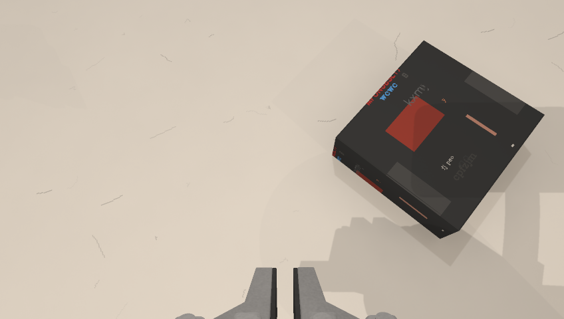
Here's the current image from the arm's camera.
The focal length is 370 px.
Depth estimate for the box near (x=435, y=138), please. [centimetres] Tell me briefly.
20.8 centimetres, roughly.
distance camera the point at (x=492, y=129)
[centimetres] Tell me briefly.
Estimated at 20.8 centimetres.
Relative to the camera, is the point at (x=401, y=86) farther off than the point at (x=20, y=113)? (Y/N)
N
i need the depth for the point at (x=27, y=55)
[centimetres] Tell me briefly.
Roughly 28.2 centimetres from the viewpoint.
